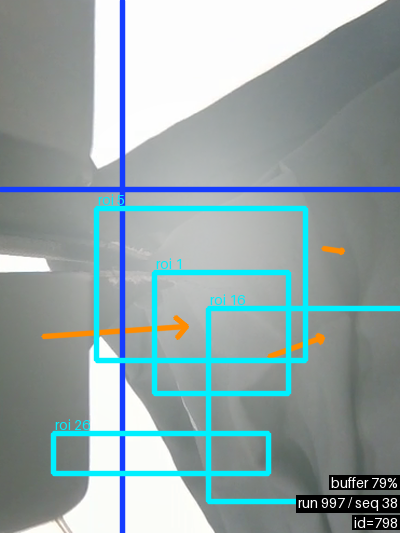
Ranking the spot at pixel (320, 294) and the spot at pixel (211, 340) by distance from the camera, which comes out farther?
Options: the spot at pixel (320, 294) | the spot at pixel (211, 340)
the spot at pixel (211, 340)
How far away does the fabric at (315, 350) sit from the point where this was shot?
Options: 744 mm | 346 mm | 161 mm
161 mm
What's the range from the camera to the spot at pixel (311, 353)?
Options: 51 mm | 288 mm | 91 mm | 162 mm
162 mm
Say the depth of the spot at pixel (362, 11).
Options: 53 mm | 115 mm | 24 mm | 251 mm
115 mm
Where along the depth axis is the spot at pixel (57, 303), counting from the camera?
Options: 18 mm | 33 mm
33 mm
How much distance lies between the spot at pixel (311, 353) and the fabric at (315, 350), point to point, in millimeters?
2 mm
